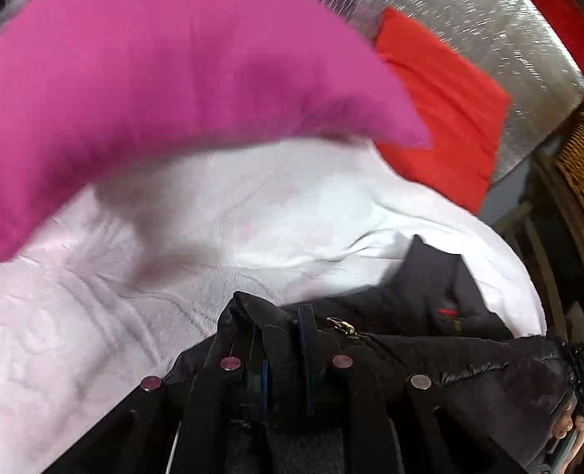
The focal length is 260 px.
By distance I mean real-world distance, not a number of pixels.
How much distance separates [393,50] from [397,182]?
10.73 inches

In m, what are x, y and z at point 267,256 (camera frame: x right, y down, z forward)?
(-0.015, 0.012, 0.156)

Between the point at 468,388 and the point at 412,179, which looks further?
the point at 412,179

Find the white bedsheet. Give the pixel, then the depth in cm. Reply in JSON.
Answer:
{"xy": [239, 211], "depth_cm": 14.6}

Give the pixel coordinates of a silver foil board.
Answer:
[469,11]

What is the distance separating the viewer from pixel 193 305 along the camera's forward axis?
14.1cm

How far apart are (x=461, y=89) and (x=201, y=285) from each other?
53.0 cm

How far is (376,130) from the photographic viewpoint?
0.463 feet

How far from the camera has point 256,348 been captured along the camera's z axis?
0.291 ft

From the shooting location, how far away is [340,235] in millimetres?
181

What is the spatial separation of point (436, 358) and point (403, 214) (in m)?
0.16

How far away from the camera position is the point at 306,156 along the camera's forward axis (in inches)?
6.50

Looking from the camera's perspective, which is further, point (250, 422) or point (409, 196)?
point (409, 196)

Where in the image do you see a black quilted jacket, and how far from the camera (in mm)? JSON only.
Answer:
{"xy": [427, 307], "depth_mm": 199}

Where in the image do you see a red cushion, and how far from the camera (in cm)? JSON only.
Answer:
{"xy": [439, 107], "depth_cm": 34.4}

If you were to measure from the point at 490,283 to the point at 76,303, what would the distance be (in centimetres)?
45.1

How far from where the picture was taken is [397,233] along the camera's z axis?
23.0 centimetres

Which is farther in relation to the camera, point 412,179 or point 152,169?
point 412,179

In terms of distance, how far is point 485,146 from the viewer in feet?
1.24

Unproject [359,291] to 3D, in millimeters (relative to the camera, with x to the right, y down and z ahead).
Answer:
(52, 41, 189)

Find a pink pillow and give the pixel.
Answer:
[155, 86]

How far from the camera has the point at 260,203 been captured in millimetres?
151
